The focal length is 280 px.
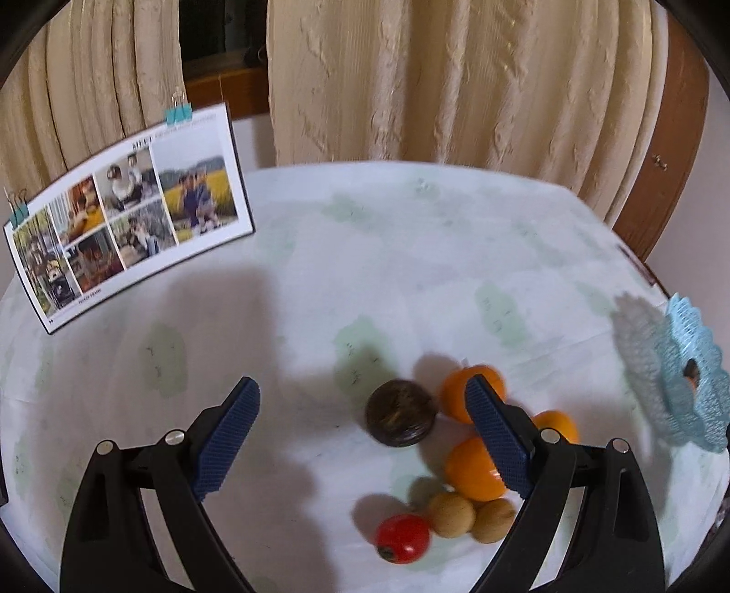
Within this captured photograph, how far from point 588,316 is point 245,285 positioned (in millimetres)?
336

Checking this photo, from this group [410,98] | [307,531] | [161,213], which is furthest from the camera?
[410,98]

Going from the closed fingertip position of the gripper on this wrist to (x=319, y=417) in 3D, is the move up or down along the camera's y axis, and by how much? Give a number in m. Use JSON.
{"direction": "down", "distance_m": 0.036}

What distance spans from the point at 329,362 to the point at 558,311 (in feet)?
0.71

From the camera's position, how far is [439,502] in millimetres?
114

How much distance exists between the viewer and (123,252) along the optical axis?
20.1cm

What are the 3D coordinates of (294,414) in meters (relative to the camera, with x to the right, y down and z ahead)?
(-0.042, 0.070, 0.159)

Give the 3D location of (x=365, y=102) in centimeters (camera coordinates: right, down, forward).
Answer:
(0.7, -36.6, 42.6)

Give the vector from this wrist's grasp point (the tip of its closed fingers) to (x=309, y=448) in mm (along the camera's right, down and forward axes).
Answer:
(-31, 52, 16)

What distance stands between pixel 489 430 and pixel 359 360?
0.11 m

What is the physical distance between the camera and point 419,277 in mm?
241

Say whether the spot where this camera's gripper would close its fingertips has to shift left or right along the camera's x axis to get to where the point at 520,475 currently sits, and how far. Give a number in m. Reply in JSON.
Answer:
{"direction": "right", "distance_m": 0.047}

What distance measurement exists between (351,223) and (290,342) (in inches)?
5.95

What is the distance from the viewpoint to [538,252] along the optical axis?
0.924ft

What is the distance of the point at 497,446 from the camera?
78mm

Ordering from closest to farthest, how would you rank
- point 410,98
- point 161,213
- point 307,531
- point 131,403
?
point 307,531 < point 131,403 < point 161,213 < point 410,98

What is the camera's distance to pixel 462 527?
10.1 cm

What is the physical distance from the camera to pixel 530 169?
651 mm

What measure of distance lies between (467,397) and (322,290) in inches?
5.92

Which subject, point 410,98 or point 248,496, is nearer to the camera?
point 248,496

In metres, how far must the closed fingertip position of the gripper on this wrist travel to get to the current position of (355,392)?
0.05

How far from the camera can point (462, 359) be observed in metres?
0.19

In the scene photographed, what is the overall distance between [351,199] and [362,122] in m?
0.26

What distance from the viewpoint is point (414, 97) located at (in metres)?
0.49

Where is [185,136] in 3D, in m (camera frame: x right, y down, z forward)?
(-0.165, -0.154, 0.190)

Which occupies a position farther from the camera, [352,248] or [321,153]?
[321,153]
